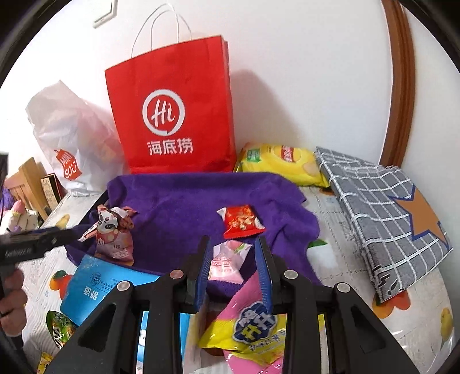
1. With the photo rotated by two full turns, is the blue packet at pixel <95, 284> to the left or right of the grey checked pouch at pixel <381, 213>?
Left
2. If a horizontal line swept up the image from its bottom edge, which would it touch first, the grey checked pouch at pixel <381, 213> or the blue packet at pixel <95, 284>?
The blue packet
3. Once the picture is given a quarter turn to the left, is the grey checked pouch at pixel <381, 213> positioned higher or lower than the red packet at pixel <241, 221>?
Higher
